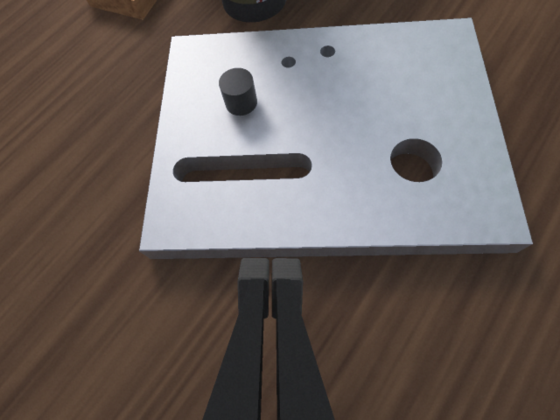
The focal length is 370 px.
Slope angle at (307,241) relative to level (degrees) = 1
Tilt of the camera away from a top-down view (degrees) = 23
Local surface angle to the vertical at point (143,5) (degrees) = 0
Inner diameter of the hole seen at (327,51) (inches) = 0.4
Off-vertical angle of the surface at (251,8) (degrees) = 1
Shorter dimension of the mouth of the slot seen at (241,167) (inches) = 0.6
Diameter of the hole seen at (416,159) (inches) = 1.1
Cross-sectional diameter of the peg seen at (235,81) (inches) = 0.8
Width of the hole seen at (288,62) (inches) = 0.4
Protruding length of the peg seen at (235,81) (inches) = 0.7
